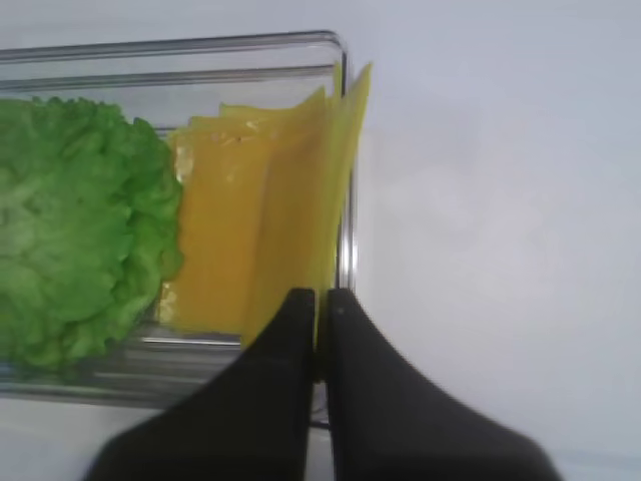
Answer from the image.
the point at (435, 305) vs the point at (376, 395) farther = The point at (435, 305).
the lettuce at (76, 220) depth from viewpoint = 0.21m.
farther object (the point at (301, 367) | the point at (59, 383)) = The point at (59, 383).
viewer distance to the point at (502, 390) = 0.21m.
